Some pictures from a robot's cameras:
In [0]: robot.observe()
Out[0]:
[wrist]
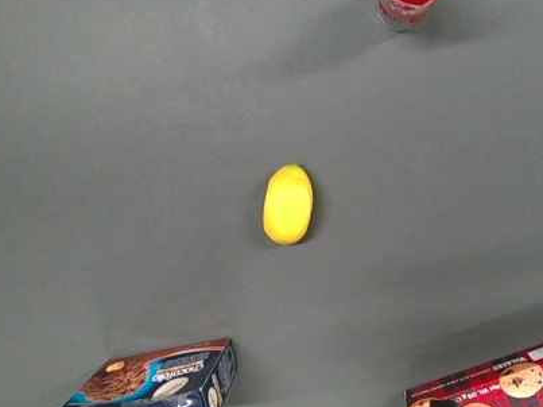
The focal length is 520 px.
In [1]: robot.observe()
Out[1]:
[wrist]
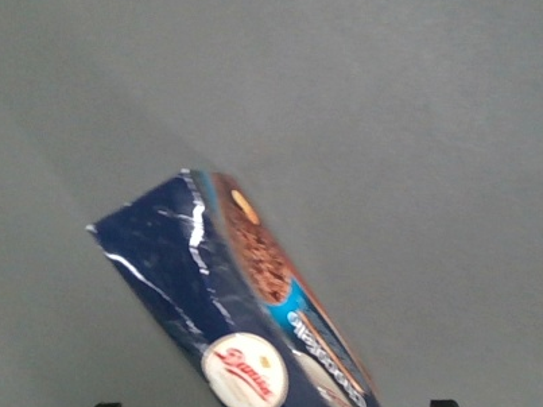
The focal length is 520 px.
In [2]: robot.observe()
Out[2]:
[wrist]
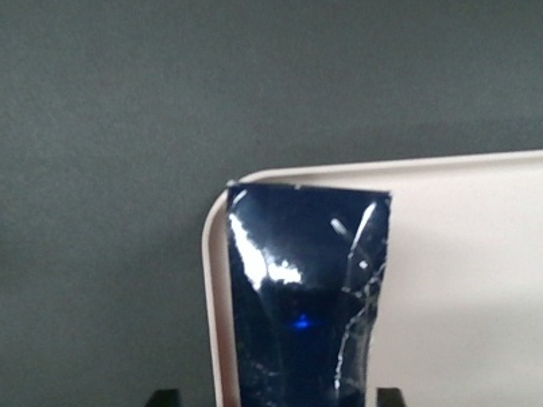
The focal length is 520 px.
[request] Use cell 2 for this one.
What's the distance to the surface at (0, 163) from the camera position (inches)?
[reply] 10.8
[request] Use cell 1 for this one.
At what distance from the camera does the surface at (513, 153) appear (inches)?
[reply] 12.1
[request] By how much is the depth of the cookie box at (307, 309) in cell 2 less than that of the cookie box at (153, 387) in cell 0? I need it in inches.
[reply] 12.0
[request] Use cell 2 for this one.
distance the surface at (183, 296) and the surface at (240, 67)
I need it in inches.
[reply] 4.7
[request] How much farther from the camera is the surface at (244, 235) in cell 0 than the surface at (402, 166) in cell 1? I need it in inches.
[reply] 8.7
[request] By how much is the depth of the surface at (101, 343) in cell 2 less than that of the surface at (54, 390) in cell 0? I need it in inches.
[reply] 12.2
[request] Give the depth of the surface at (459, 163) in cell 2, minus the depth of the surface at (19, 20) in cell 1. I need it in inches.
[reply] -1.7
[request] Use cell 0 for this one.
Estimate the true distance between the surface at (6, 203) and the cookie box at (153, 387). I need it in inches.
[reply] 9.7
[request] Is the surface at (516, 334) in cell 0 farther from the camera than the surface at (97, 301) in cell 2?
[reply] yes
